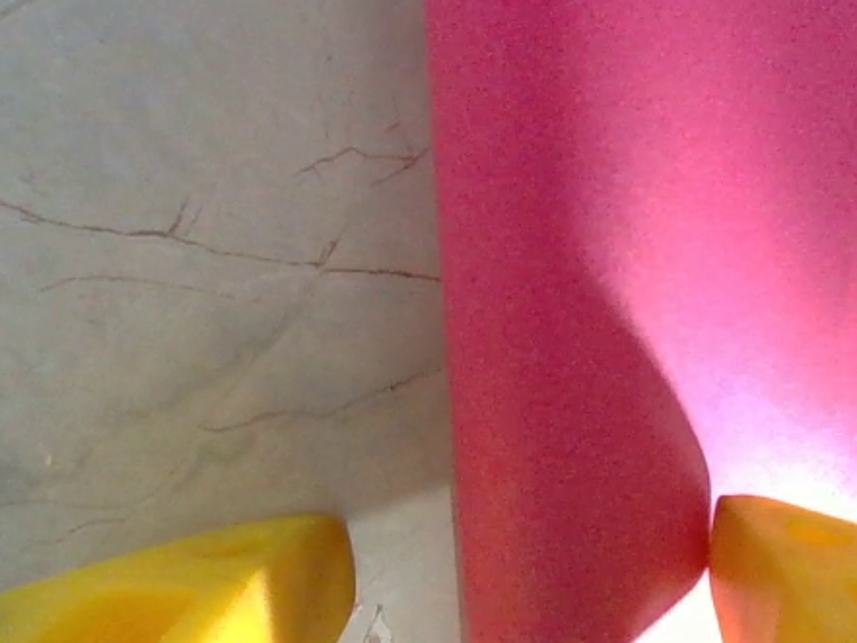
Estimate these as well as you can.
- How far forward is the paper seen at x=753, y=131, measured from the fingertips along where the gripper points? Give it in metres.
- 0.014 metres.
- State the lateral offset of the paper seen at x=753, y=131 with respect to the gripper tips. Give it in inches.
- 1.0 inches right.
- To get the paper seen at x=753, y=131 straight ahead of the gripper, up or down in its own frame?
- Up.
